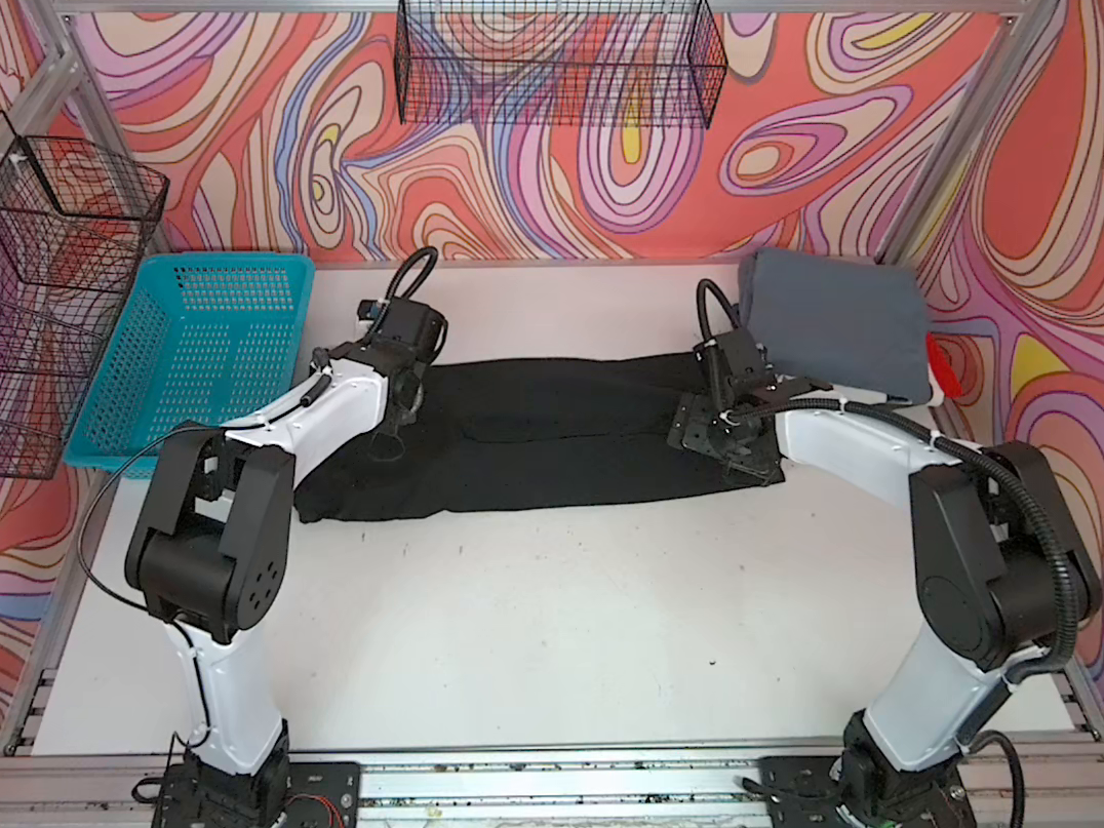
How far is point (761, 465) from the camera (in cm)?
87.6
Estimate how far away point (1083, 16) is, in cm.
88.1
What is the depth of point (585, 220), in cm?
124.4
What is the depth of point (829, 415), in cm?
64.8
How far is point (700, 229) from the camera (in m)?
1.252
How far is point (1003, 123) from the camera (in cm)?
102.1
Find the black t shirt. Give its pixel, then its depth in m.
(500, 430), 1.022 m
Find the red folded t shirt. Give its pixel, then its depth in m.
(949, 379), 1.055 m
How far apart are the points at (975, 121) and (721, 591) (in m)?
0.746
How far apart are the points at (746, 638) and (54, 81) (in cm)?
106.2
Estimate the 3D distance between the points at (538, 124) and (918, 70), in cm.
52.5
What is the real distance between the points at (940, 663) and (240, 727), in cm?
53.9
